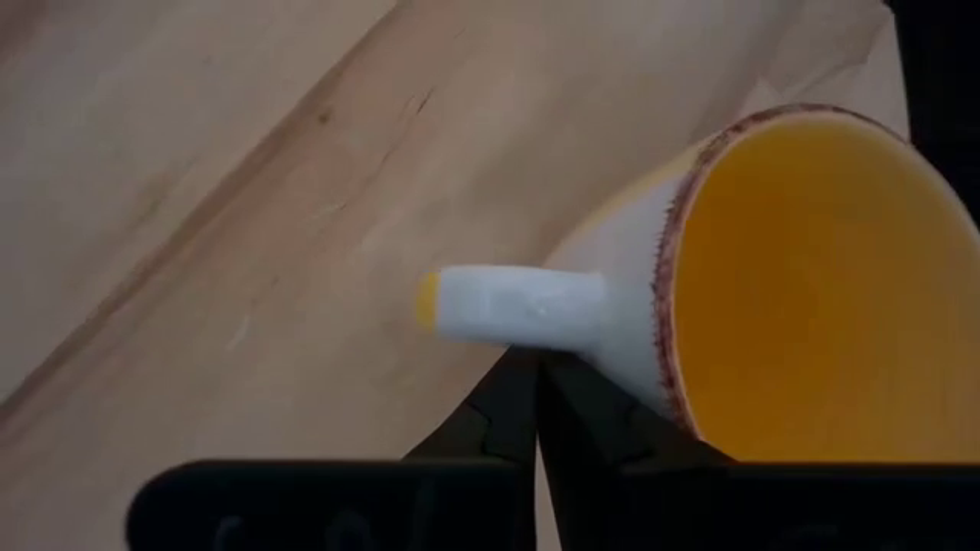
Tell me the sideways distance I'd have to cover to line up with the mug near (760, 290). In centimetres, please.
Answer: right 5.8cm
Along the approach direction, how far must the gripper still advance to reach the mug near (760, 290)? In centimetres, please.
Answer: 2.1cm
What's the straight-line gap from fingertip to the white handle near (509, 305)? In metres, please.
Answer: 0.023m
